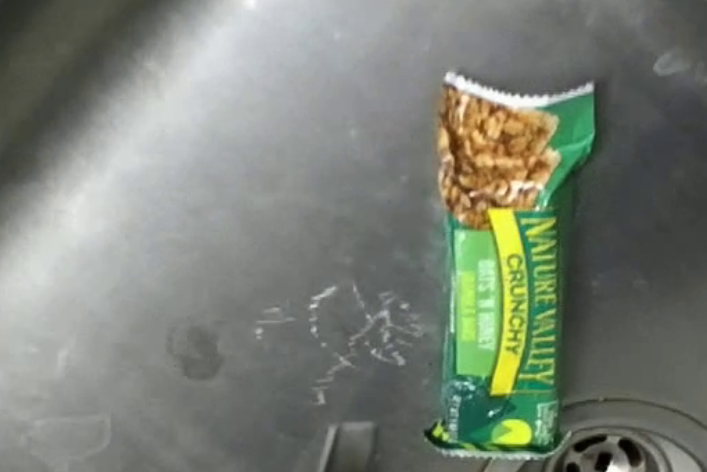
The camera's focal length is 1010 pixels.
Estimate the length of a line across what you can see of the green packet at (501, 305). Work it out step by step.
True span ≈ 12.8 cm
Endpoints: (490, 455), (518, 96)
Span in the image = √((518 − 490)² + (455 − 96)²) = 360 px
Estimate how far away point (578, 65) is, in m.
0.326
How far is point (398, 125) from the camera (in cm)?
33.6
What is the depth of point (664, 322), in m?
0.361
